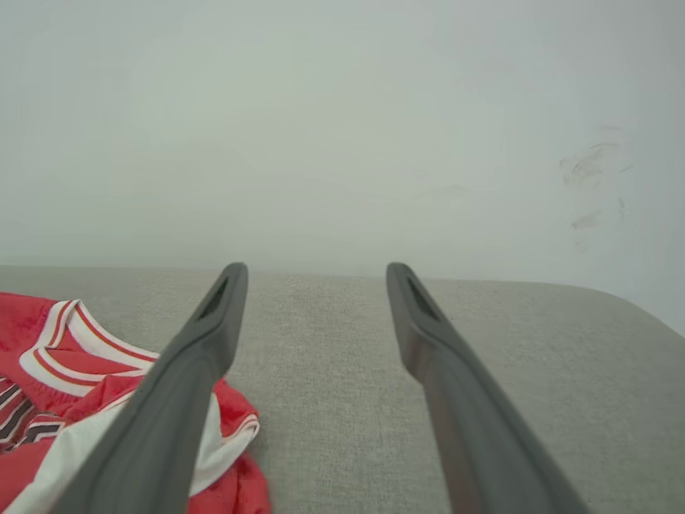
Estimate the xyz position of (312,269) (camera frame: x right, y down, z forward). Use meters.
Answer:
(-0.057, 0.023, 0.651)

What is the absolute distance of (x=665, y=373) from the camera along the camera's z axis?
30.9 centimetres

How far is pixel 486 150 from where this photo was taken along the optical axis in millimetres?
557

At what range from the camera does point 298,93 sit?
0.527m

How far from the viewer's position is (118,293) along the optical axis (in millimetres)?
384

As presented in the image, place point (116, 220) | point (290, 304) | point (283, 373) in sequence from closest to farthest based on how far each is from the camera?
point (283, 373) → point (290, 304) → point (116, 220)

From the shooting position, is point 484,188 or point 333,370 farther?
point 484,188

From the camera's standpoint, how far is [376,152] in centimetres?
56.2

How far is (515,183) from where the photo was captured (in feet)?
1.895

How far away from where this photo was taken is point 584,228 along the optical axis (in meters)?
0.607

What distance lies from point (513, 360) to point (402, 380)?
105 mm

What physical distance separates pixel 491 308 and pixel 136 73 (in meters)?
0.615

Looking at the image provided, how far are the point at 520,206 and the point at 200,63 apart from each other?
56.1cm

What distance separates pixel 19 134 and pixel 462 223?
807 millimetres

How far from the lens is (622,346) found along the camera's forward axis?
0.341 meters

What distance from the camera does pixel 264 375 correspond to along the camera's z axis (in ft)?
0.891

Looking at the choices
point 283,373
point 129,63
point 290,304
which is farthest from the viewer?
point 129,63

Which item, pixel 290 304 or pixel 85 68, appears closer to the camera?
pixel 290 304

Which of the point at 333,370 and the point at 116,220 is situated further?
the point at 116,220

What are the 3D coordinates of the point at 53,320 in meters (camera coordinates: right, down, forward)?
(-0.253, 0.056, 0.278)

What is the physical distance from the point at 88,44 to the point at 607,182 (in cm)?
85.5

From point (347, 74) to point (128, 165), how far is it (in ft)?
1.341

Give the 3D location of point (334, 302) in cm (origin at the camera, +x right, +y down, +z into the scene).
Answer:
(-1.0, 4.9, 38.1)
